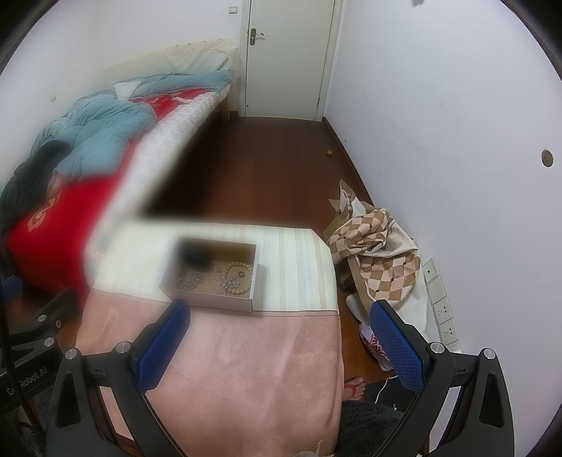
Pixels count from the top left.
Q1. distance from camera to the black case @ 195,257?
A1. 42.8 centimetres

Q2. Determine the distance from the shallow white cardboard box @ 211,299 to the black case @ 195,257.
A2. 10.3 centimetres

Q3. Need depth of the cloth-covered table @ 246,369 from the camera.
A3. 34.0 centimetres

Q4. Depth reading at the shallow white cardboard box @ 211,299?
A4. 37.2 centimetres

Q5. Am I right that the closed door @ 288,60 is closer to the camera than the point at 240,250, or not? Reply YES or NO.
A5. NO

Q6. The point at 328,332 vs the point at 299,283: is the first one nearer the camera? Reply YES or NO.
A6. YES

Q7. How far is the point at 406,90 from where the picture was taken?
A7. 73.9 centimetres

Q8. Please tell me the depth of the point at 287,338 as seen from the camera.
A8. 38.5 centimetres

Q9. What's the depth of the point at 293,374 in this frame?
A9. 34.2 centimetres

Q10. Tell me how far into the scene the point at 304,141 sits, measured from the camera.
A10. 182.9 centimetres

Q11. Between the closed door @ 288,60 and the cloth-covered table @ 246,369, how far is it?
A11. 238.3 centimetres

